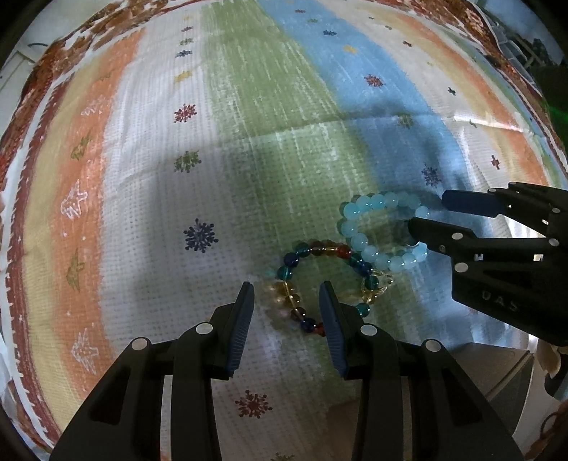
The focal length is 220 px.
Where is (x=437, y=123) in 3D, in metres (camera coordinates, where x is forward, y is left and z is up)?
(0.172, -0.161, 0.114)

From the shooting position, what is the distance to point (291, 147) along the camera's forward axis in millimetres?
155

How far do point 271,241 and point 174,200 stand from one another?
7.5 cm

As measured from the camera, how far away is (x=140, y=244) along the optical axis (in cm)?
13.3

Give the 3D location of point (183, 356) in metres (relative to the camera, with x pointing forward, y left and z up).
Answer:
(0.058, 0.033, -0.041)

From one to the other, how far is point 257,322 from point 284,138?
5.13 inches

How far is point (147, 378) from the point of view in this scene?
4.8 cm

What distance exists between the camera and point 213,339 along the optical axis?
69mm

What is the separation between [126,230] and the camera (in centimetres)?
13.5

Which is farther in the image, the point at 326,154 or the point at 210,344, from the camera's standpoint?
the point at 326,154

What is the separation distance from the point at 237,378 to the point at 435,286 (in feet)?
0.505

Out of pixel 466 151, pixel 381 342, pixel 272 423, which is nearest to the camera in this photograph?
pixel 381 342

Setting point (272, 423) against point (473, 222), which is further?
point (473, 222)

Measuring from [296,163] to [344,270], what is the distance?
0.081 m

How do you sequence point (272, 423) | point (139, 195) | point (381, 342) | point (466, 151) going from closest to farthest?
point (381, 342), point (272, 423), point (139, 195), point (466, 151)

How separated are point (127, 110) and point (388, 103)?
0.876 feet

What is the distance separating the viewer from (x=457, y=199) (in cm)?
13.7

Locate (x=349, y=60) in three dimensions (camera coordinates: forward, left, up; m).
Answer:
(0.188, -0.073, 0.193)

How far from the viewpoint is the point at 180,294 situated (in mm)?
127

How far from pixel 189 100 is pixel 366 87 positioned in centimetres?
17.2

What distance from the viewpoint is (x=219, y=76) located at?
6.88 inches

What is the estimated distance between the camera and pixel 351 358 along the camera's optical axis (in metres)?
0.061
